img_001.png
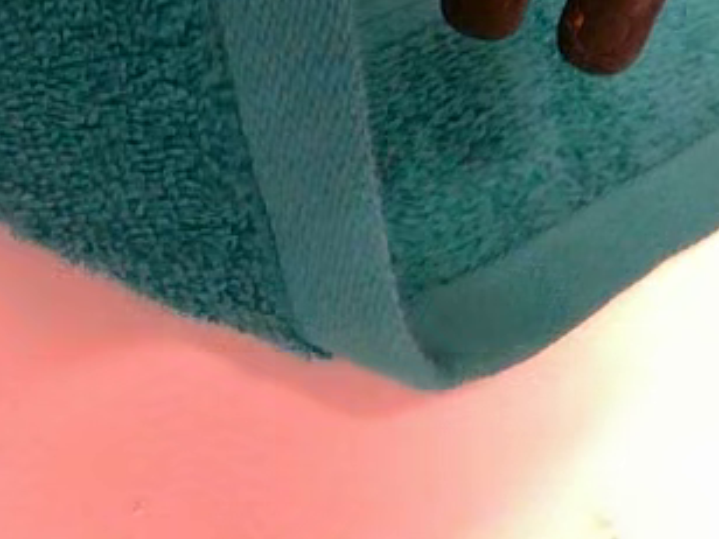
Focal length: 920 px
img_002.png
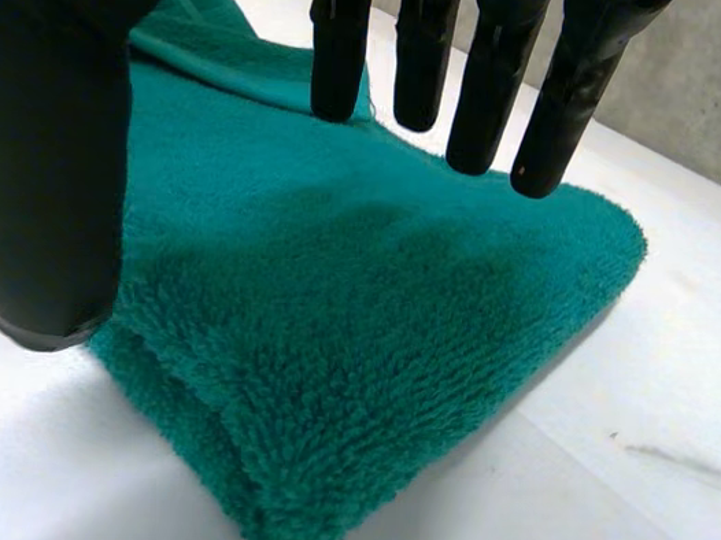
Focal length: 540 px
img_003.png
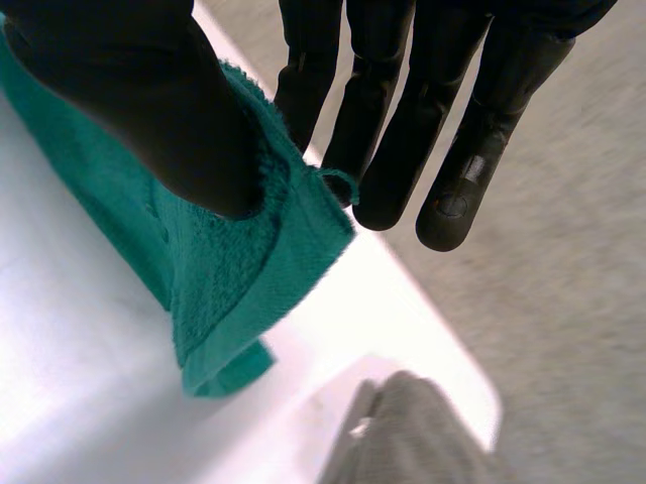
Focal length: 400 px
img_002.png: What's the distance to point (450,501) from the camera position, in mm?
around 141mm

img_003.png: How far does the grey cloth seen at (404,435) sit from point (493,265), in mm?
around 386mm

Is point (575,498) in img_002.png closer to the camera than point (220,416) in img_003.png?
yes

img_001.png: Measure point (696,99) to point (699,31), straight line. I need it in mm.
around 20mm

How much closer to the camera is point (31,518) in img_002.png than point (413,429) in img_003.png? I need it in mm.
301mm

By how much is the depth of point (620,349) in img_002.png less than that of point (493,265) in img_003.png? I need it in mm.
446mm

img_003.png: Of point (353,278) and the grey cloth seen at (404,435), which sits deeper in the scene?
point (353,278)

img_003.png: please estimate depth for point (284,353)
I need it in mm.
around 437mm

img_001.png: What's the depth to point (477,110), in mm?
around 190mm

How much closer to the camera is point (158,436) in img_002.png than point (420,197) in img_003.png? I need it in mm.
584mm

